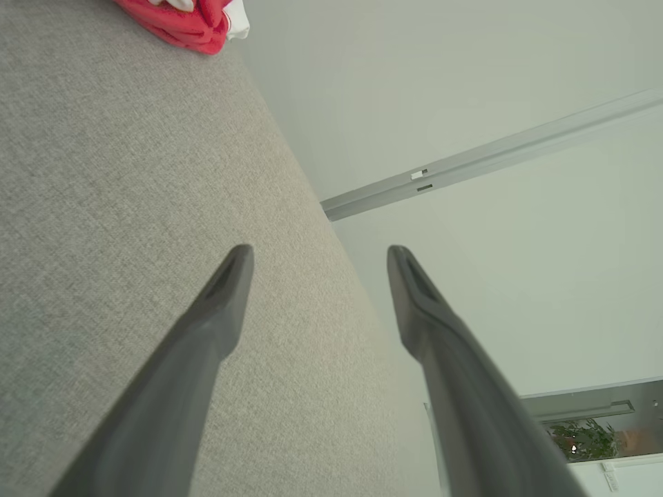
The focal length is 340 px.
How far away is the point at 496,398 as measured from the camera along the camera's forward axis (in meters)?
0.067

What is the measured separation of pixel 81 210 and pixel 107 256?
0.022m

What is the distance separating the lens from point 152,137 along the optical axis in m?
0.186

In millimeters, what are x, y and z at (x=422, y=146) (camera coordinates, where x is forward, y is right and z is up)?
(668, 178, 201)

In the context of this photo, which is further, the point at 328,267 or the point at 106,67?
the point at 328,267

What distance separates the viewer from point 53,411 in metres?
0.110

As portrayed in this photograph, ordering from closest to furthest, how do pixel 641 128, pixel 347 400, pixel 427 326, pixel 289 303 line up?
pixel 427 326 → pixel 289 303 → pixel 347 400 → pixel 641 128

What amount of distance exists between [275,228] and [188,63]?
14.8cm

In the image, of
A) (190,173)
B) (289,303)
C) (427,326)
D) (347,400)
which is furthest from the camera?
(347,400)

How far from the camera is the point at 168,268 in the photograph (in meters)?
0.172

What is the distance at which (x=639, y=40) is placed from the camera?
1.682ft

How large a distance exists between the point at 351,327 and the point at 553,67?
53.9 centimetres

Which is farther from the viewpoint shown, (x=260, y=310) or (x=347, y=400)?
(x=347, y=400)

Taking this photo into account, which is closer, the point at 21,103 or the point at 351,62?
the point at 21,103

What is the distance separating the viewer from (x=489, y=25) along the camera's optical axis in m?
0.525

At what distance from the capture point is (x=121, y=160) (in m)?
0.161

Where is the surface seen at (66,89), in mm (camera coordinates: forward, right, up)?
(142, -122, 74)

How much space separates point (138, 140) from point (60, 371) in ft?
0.396

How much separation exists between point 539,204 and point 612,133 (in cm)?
17.2

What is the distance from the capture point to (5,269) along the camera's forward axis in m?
0.106

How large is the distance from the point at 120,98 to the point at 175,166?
45 millimetres

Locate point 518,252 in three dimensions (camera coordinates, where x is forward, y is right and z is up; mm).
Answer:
(784, 420, -10)

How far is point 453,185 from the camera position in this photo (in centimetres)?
71.6
